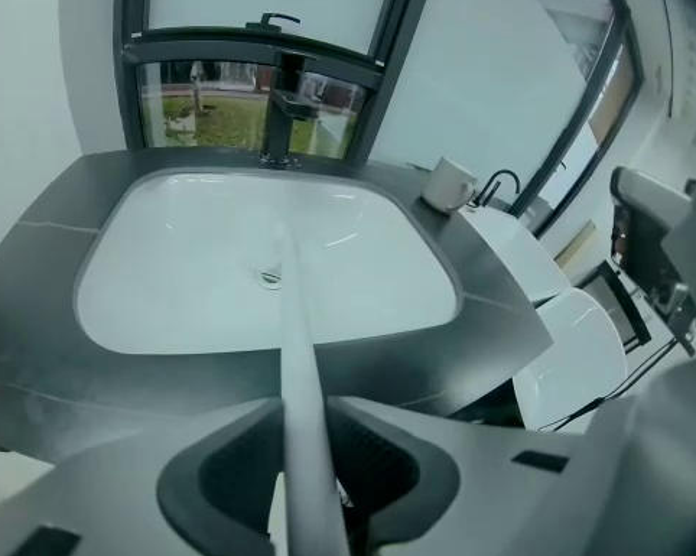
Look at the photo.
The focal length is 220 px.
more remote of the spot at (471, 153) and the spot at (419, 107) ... The spot at (471, 153).
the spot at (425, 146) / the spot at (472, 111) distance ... 0.54 metres.
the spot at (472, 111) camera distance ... 1.51 metres.
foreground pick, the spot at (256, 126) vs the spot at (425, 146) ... The spot at (256, 126).
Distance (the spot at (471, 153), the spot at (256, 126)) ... 1.87 metres.
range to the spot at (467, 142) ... 1.73 metres.
